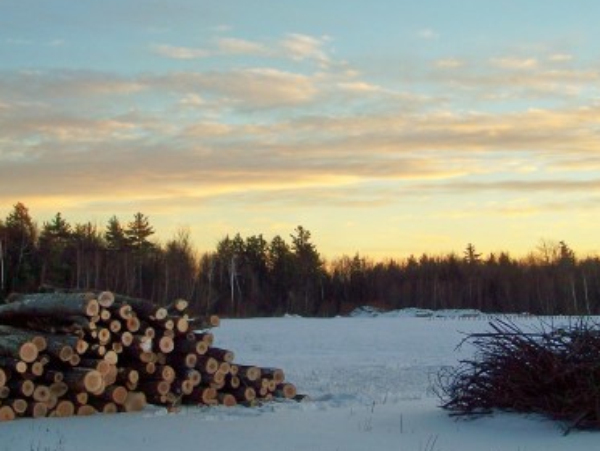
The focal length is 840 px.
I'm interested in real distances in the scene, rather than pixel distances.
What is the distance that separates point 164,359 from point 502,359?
19.3 feet

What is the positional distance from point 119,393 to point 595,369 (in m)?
7.43

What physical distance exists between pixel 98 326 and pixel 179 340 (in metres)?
1.61

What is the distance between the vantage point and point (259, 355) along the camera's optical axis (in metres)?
28.3

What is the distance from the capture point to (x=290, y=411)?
1414 cm

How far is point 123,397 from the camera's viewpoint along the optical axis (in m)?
14.0

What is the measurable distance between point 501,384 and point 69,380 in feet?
21.9

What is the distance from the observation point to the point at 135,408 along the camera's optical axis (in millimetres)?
14137

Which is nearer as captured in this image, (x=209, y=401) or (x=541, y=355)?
(x=541, y=355)

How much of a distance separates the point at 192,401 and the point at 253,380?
121cm

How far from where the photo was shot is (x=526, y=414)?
473 inches

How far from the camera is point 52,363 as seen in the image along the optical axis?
45.3ft

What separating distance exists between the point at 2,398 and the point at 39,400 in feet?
1.81

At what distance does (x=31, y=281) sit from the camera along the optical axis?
7831 cm

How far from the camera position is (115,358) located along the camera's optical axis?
560 inches

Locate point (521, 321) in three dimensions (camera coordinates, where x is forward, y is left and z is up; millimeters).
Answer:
(63077, -16492, -7109)

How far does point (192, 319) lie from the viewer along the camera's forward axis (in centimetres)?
1561

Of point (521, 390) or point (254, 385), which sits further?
point (254, 385)

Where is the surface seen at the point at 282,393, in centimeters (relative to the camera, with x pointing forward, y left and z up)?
(1611, 34, -320)

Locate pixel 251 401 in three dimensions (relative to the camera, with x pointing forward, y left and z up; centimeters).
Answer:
(1537, 88, -320)
